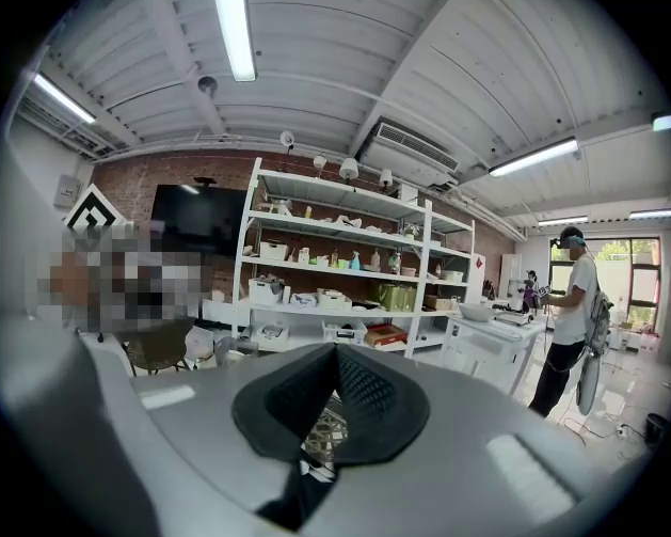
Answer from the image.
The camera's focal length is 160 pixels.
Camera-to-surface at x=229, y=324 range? It's about 6.3 ft away.
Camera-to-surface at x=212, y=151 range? It's about 5.6 ft away.
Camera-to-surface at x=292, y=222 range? It's about 4.8 ft away.
